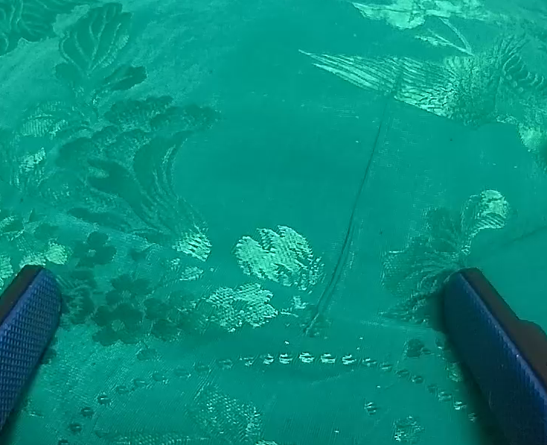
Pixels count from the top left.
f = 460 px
Operator: distance camera the spot at pixel (62, 65)
Robot: I'd say 138 mm.
Operator: The spot at pixel (219, 145) and the spot at pixel (56, 384): which is further from the camera?
Robot: That would be the spot at pixel (219, 145).
Operator: What's the z-distance of the spot at pixel (98, 152) from the camera?
Robot: Approximately 118 mm.
Operator: Camera-to-spot at pixel (60, 128) range?
Robot: It's roughly 122 mm from the lens.
Operator: Looking at this photo, what's the depth of the spot at pixel (35, 407)?
Robot: Roughly 80 mm from the viewpoint.
Operator: How much distance separates the camera from the spot at pixel (274, 235)?
Robot: 108 mm, roughly.
